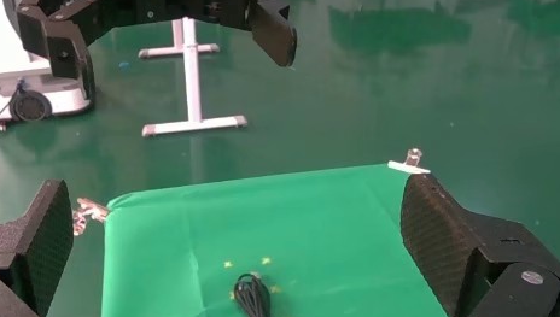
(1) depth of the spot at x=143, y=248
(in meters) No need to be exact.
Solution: Roughly 0.82 meters from the viewpoint.
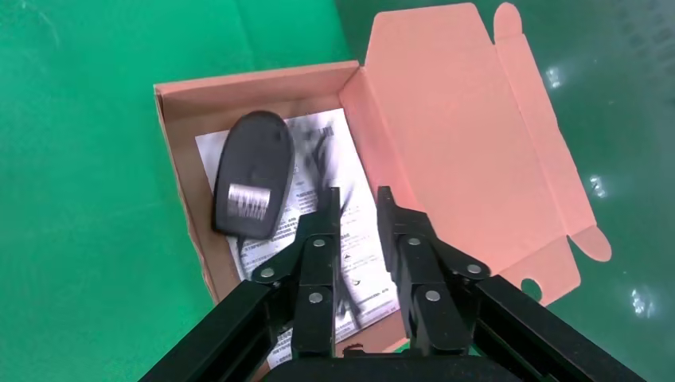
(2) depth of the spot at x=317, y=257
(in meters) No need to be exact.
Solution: Roughly 0.10 meters from the viewpoint.
